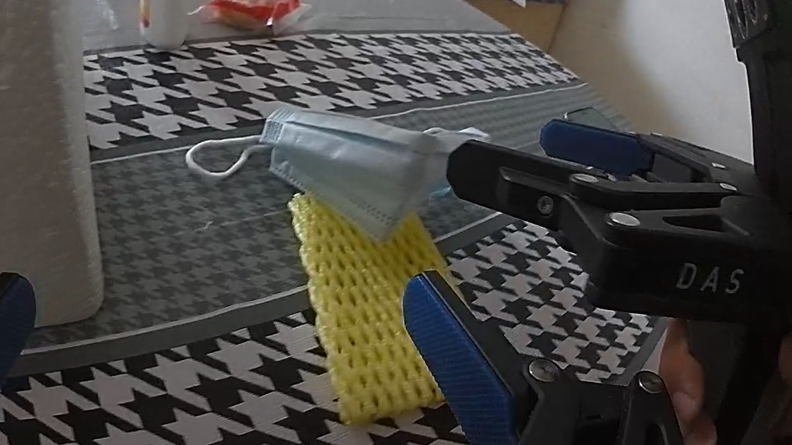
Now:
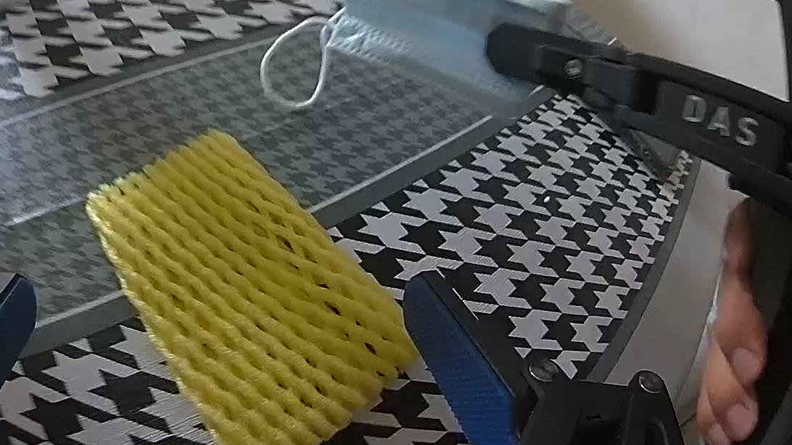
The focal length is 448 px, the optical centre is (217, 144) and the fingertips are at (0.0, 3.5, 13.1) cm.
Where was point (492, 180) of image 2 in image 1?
[517, 254]
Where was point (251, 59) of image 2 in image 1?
[385, 126]
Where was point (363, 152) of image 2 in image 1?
[449, 211]
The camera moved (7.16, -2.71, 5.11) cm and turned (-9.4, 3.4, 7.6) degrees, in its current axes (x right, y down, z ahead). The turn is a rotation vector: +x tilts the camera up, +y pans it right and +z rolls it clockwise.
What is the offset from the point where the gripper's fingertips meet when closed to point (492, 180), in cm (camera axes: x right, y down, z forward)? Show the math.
Match in image 1: (517, 254)
Lens distortion: too large to triangulate
Depth: about 17.5 cm
Right of the camera: about 12.4 cm
Down from the camera: about 1.6 cm
From the fingertips = (right, down, depth) - fingertips = (12.4, 1.6, 17.5) - (0.0, 3.5, 13.1) = (12.4, -1.9, 4.4) cm
Between the fingers? no
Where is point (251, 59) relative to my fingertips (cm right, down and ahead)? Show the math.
Match in image 1: (385, 126)
Lens distortion: too large to triangulate
Depth: about 22.7 cm
Right of the camera = (x - centre x) * depth / focal length = (251 - 217) * 22.7 / 448 = 1.7 cm
Down from the camera = (y - centre y) * depth / focal length = (59 - 144) * 22.7 / 448 = -4.3 cm
From the fingertips = (right, down, depth) - fingertips = (1.7, -4.3, 22.7) - (0.0, 3.5, 13.1) = (1.7, -7.8, 9.6) cm
Between the fingers? no
